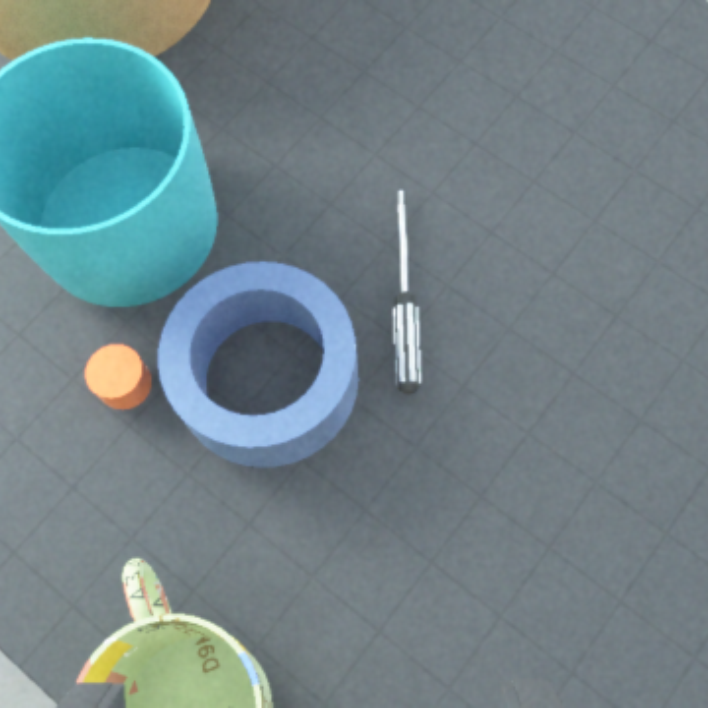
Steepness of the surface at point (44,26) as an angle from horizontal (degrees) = 81
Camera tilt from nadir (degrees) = 20
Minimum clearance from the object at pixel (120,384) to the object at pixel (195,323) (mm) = 16
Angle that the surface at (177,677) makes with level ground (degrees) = 0
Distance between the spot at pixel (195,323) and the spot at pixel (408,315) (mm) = 128
